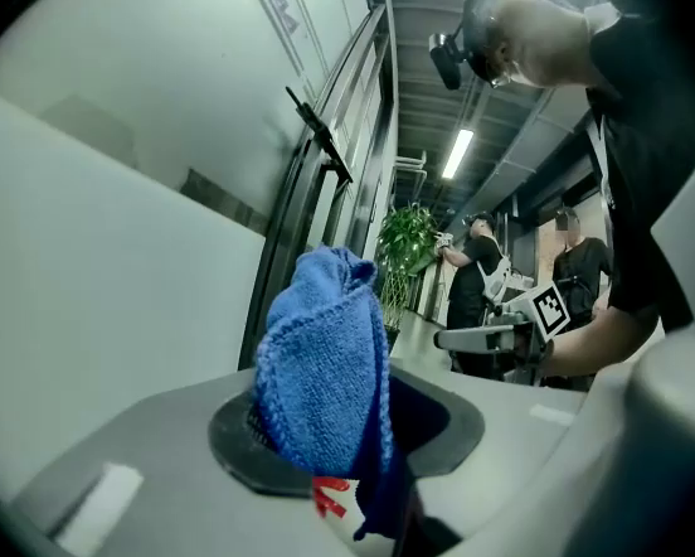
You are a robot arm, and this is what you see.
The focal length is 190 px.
pixel column 380, row 393 or pixel column 220, row 229 in front: Pixel column 380, row 393.
point-to-point distance pixel column 336, row 411–pixel column 380, row 393: 2 cm.
true distance pixel column 262, row 281 to pixel column 244, row 111: 39 cm.
pixel column 231, row 155 depth from viewpoint: 28 cm.
pixel column 355, row 406 distance from lens: 8 cm.
measured depth of pixel column 336, row 411: 8 cm.
